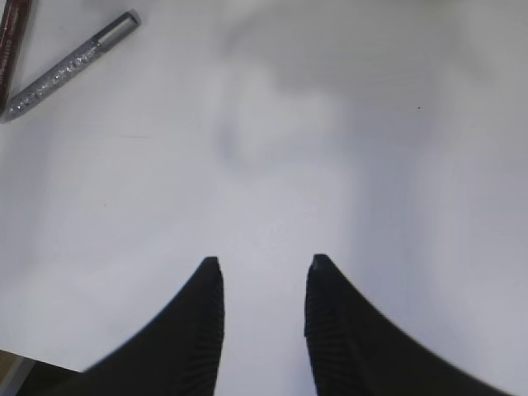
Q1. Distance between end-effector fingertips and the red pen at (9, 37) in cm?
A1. 29.8 cm

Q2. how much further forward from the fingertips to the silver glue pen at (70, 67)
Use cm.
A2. 21.5 cm

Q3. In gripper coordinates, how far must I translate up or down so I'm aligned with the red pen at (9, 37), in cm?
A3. up by 4.6 cm

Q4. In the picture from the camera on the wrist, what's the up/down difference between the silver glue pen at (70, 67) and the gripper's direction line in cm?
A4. up by 2.6 cm

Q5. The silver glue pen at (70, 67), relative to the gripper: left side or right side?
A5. left

